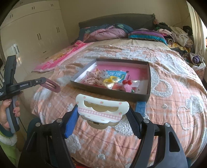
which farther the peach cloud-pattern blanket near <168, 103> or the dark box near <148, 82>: The dark box
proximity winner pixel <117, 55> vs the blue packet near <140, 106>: The blue packet near <140, 106>
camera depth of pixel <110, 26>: 118.2 cm
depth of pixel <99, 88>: 24.9 cm
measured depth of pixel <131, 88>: 23.0 cm
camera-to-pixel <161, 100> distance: 20.0 cm
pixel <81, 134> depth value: 18.5 cm
